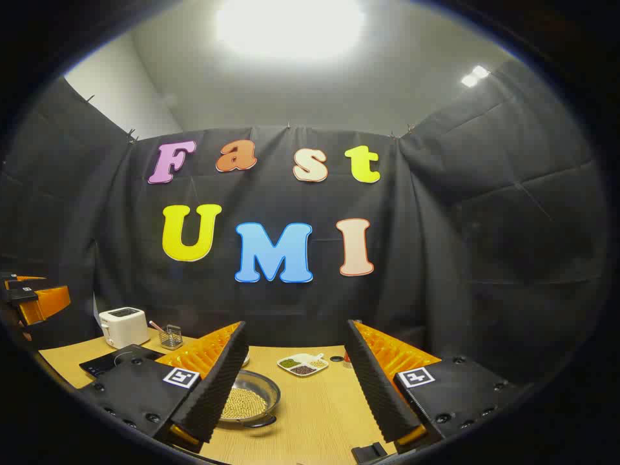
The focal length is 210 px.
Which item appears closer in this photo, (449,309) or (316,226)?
(449,309)

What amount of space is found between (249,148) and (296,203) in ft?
1.52

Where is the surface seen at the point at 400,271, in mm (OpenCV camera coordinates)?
(426, 205, 900)

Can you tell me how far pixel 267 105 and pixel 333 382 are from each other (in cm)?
291.4

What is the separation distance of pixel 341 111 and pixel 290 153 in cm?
173.8

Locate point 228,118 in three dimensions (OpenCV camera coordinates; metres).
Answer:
(-1.072, -1.776, 2.283)

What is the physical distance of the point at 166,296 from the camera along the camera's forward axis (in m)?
0.82

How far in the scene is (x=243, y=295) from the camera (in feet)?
2.84

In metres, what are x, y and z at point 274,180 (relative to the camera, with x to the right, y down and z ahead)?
(-0.176, -0.296, 1.000)

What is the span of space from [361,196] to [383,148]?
1.443ft

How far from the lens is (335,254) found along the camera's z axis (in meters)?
0.94

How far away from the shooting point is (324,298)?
2.931 ft

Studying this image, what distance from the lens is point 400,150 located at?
1.10 metres

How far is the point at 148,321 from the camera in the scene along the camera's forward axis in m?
0.76

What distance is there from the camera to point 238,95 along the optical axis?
1.91 m

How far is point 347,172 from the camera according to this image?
105.5 cm

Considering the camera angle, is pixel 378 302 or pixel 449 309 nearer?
pixel 449 309

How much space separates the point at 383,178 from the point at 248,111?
2191 mm

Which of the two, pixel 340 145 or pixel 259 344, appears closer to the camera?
pixel 259 344

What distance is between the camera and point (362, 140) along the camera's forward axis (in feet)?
3.72

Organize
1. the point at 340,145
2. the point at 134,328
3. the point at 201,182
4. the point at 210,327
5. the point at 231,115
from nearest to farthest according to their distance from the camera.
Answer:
the point at 134,328 → the point at 210,327 → the point at 201,182 → the point at 340,145 → the point at 231,115

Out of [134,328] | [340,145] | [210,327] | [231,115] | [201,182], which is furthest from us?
[231,115]

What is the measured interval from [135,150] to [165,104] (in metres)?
1.62
